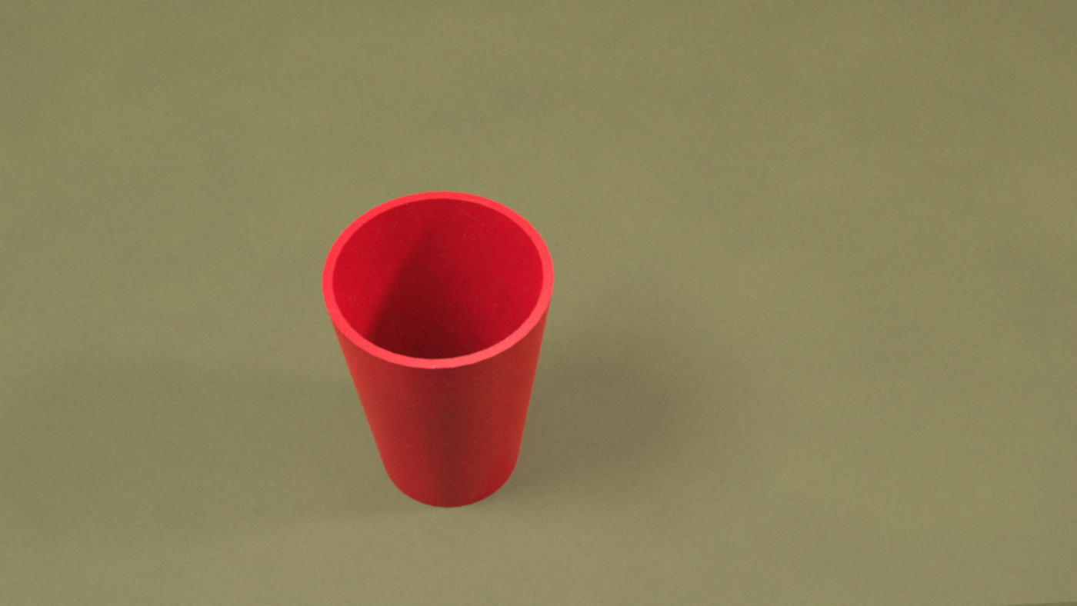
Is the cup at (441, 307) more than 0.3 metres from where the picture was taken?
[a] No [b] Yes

b

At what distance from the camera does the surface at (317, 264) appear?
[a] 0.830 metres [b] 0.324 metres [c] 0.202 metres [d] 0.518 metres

d

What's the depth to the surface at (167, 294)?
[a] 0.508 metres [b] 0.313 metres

a

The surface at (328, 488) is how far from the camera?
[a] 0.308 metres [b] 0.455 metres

b

